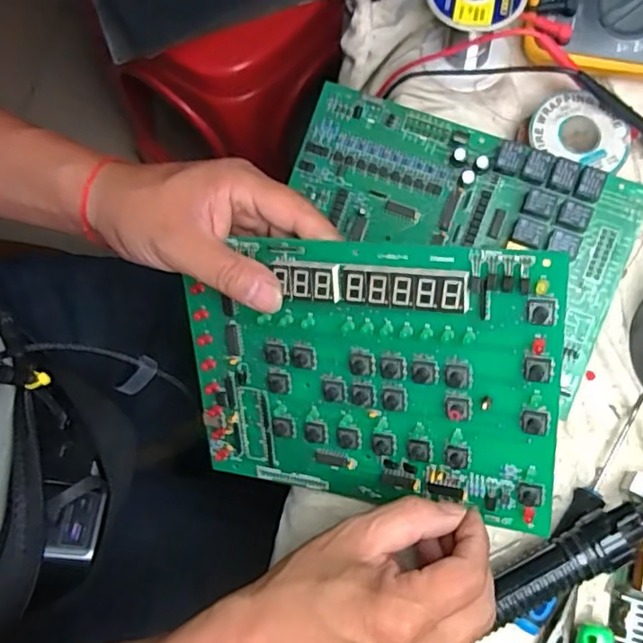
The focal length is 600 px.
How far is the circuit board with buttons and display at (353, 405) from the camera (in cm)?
33.7
